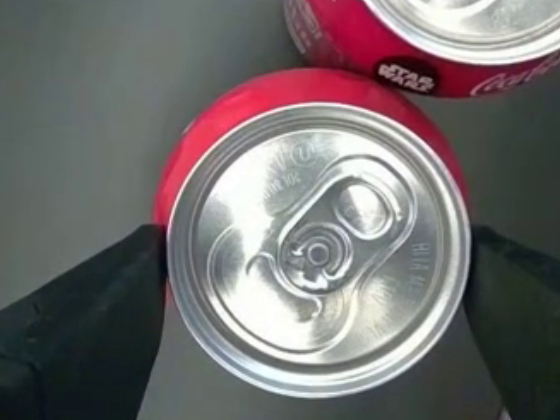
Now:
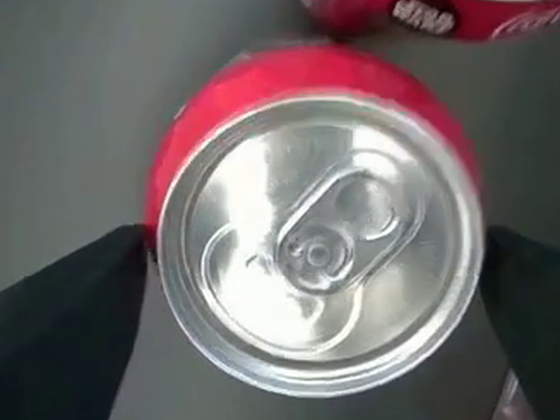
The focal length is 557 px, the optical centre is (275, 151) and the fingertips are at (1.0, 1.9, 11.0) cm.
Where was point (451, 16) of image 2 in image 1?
[431, 78]
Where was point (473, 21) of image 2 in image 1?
[452, 82]
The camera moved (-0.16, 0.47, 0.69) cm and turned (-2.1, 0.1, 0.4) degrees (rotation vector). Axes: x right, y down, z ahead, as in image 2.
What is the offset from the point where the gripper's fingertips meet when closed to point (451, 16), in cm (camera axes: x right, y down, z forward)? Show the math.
Match in image 1: (431, 78)
Lens distortion: small
Corrected for the turn = (431, 78) rotated by (2.1, -0.1, -0.4) degrees = (430, 56)
Shift in y = 56 - 16 = 40 px
Pixels from centre = 56 - 151 = -95 px
Depth = (focal length × move down - pixels from centre × move ahead) / shift = (557 × 0.47 - (-95) × 0.69) / 40 = (261.79 - (-65.55)) / 40 = 327.34 / 40 = 8.2 cm
Right of the camera = (x - centre x) × depth / focal length = (451 - 275) × 8.2 / 557 = 2.6 cm
Down from the camera = (y - centre y) × depth / focal length = (16 - 151) × 8.2 / 557 = -2.0 cm
Offset = (right, down, depth) - fingertips = (2.6, -2.0, 8.2) - (1.0, 1.9, 11.0) = (1.6, -3.9, -2.8) cm
Would closing now pinch that exact spot? no
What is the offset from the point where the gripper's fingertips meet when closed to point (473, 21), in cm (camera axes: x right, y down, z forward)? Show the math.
Match in image 1: (452, 82)
Lens distortion: small
Corrected for the turn = (452, 82) rotated by (2.1, -0.1, -0.4) degrees = (451, 60)
Shift in y = 60 - 21 = 39 px
Pixels from centre = 60 - 151 = -91 px
Depth = (focal length × move down - pixels from centre × move ahead) / shift = (557 × 0.47 - (-91) × 0.69) / 39 = (261.79 - (-62.79)) / 39 = 324.58 / 39 = 8.3 cm
Right of the camera = (x - centre x) × depth / focal length = (473 - 275) × 8.3 / 557 = 3.0 cm
Down from the camera = (y - centre y) × depth / focal length = (21 - 151) × 8.3 / 557 = -1.9 cm
Offset = (right, down, depth) - fingertips = (3.0, -1.9, 8.3) - (1.0, 1.9, 11.0) = (2.0, -3.8, -2.7) cm
Would closing now pinch that exact spot? no
